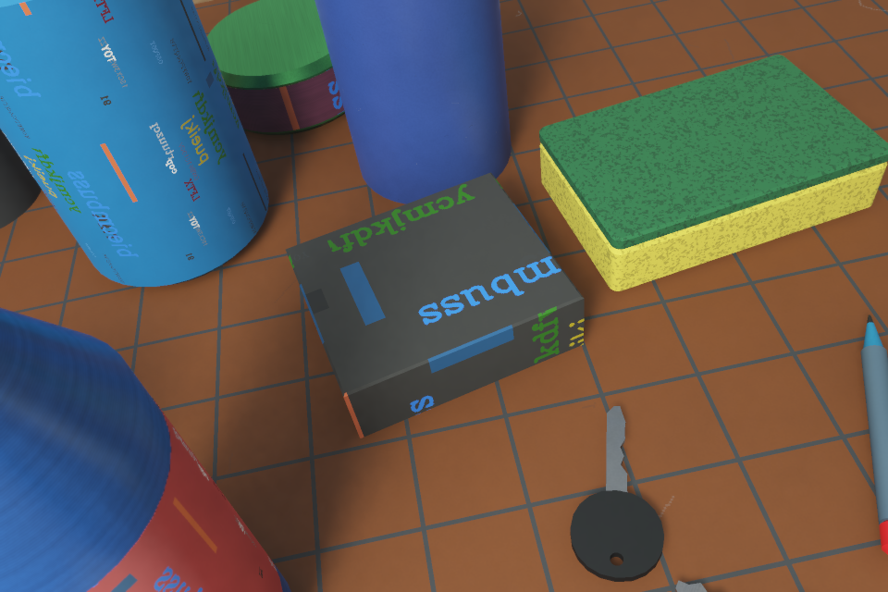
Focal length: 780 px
The key at (616, 520) and the spot at pixel (434, 296) are ninety-six millimetres apart.
The real-world distance between the spot at pixel (466, 505) and the can at (277, 67) is approximately two hundred thirty-two millimetres.
The distance between the camera and the can at (277, 67) comes out to three hundred seventy-four millimetres.
The estimated depth of the sponge at (708, 169) from the camera is two hundred ninety-six millimetres.
The distance between the camera and the box at (435, 302) comes out to two hundred seventy-four millimetres.
